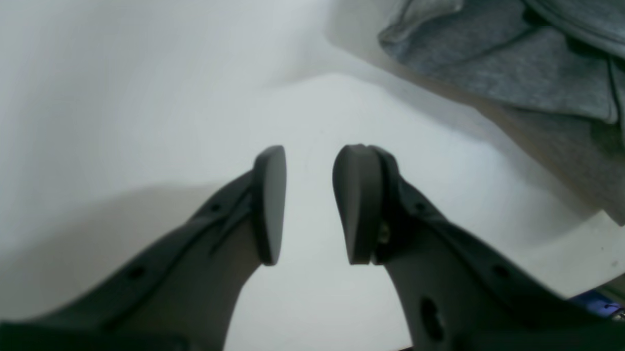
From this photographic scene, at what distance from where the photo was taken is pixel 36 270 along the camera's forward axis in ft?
0.608

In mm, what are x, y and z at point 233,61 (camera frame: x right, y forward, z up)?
(-49, 176, 71)

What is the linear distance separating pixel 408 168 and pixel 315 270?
0.304ft

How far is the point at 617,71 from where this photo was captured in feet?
0.555

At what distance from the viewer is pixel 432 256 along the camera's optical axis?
0.071 metres

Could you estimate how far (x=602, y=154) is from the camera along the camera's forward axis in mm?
180

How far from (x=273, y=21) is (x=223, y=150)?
0.086 meters

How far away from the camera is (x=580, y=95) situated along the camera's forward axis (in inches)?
6.74

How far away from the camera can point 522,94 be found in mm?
174

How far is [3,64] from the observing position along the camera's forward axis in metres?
0.176

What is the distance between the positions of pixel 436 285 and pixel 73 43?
0.235 meters

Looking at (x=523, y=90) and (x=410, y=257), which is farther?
(x=523, y=90)

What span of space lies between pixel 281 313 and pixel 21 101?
21.3 centimetres

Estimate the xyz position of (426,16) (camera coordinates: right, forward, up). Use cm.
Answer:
(6.7, 16.1, 9.3)

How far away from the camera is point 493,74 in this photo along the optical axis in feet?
0.578

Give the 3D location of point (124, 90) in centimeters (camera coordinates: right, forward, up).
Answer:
(-11.7, 17.7, 5.3)

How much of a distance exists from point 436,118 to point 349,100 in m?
0.059

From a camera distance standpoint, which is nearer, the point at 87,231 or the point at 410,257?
the point at 410,257

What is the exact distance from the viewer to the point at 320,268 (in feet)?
0.613
